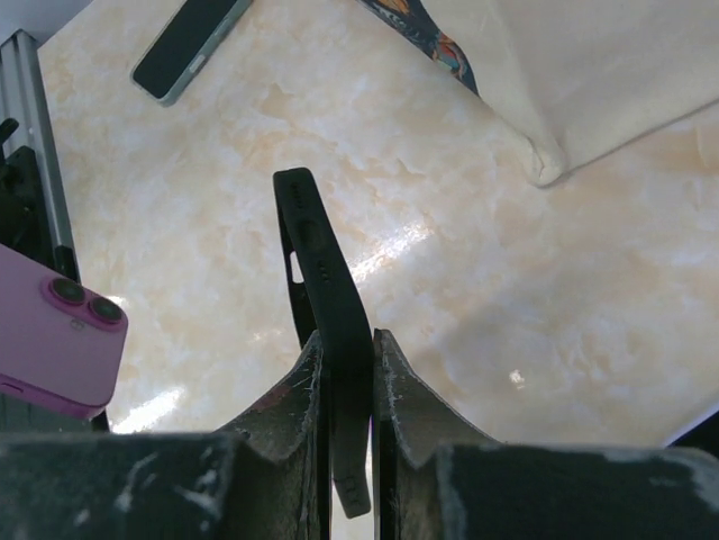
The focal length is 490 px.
Report the depth value at point [235, 192]. (in metres)
0.408m
Measure point [155, 305] to point [235, 192], straight line. (in metres)
0.115m
Under 0.2m from the camera, point [344, 125]?
no
Work out how far point [520, 174] is from the camera's viewpoint. (in metres)
0.313m
Distance of point [322, 183] from the lens (metres)?
0.374m
the depth at point [660, 322] (metres)?
0.257m
Which object has the greater depth, point [155, 305] or point [608, 429]?
point [155, 305]
